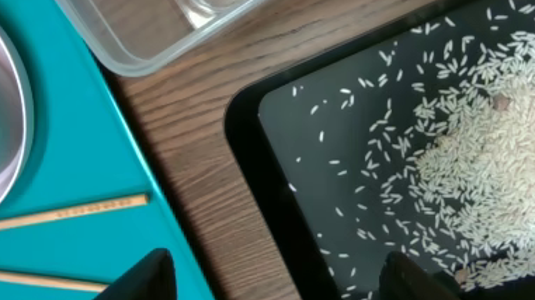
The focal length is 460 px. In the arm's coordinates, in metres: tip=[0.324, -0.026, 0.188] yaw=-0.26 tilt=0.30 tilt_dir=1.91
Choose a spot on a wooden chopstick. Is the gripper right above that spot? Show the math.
Wooden chopstick: at (134, 201)
Going straight down, the gripper lands at: (331, 109)
Error right in the image ≈ -0.136 m
Error up in the image ≈ -0.070 m
Image right, in the arm's axes = (cos(yaw), sin(yaw)) = (cos(-0.26), sin(-0.26)) = (0.966, -0.257)
Image up, in the arm's axes = (-sin(yaw), cos(yaw)) = (0.257, 0.966)
Move = error right × image right + error up × image up = -0.136 × (0.966, -0.257) + (-0.070) × (0.257, 0.966) = (-0.149, -0.033) m
Target = tip + move = (0.324, -0.026) + (-0.149, -0.033) = (0.175, -0.059) m
Distance to move = √((-0.149)² + (-0.033)²) = 0.153 m
Lined up (within 0.02 m)? 0.153 ≥ 0.02, so no
